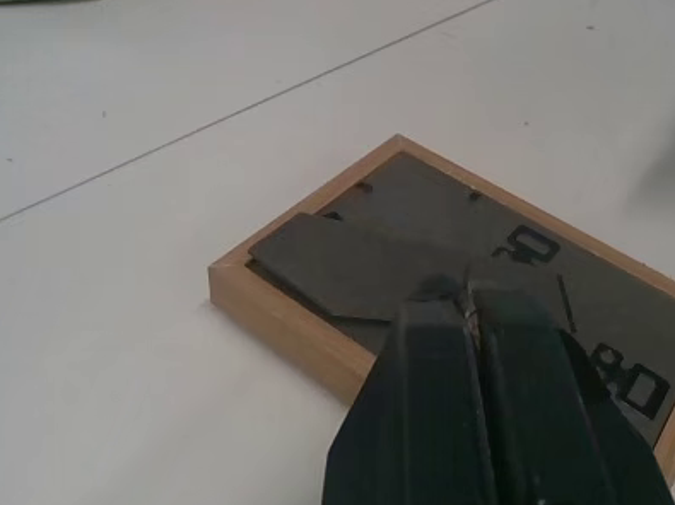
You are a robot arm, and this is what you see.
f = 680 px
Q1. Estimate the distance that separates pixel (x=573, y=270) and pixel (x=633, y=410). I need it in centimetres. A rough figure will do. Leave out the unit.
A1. 7

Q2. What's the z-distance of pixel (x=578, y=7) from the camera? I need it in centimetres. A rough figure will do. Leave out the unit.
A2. 48

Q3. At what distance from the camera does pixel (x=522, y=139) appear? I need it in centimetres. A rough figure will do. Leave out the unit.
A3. 35

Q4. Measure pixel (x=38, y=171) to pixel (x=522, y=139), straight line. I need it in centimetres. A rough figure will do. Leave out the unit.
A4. 23

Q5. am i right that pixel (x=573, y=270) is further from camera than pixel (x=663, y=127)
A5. No

